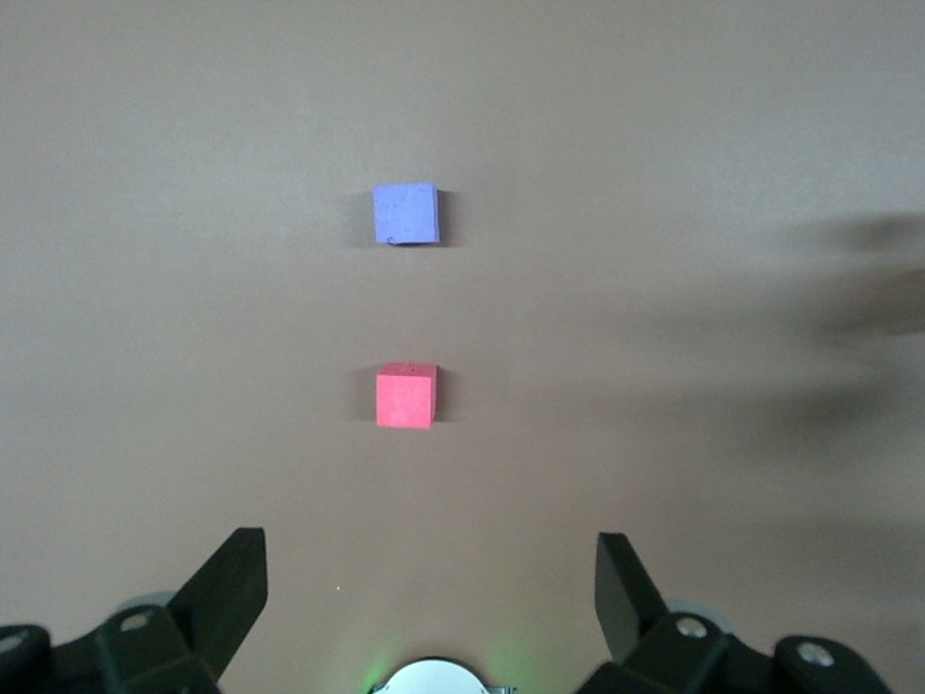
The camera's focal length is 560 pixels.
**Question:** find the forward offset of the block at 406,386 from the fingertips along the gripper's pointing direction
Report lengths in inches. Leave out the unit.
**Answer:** 17.6

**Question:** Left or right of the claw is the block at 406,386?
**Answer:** left

